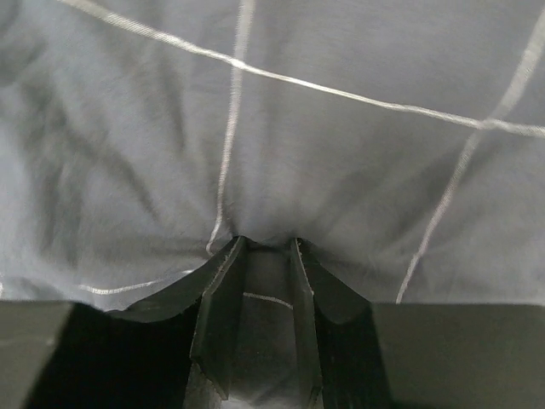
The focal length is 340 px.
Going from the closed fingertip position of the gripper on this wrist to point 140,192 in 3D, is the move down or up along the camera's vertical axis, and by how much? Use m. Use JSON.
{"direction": "up", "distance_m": 0.023}

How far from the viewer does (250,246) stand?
0.142 meters

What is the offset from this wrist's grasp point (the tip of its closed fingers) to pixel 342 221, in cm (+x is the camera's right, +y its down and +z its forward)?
(3.1, -1.1, -1.3)

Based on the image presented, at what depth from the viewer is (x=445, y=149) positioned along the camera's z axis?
12.7 centimetres

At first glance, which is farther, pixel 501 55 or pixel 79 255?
pixel 79 255

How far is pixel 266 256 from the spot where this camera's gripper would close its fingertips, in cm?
0.8

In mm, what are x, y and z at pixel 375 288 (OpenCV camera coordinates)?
(40, 36, 140)

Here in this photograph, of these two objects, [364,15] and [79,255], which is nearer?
[364,15]

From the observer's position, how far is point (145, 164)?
0.138 m

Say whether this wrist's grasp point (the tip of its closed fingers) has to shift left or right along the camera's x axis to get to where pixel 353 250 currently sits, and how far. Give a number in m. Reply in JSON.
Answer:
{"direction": "right", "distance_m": 0.036}

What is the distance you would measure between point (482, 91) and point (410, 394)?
12.7 cm

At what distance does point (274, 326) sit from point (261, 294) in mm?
16

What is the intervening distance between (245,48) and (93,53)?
62mm

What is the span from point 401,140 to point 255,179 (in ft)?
0.192

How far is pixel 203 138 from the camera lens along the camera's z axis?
13.4cm

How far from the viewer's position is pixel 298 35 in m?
0.123

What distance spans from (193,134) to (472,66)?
108 mm

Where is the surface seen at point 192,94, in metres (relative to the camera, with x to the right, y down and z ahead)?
(-0.035, -0.042, 0.131)

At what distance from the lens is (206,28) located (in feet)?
0.414

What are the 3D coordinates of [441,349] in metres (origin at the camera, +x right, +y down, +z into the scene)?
(0.015, 0.014, 0.031)

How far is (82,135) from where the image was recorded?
13.8 centimetres

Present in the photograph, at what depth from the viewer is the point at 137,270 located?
14.7cm

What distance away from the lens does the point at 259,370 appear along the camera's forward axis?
0.147 metres

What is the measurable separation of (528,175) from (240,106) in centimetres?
11.3
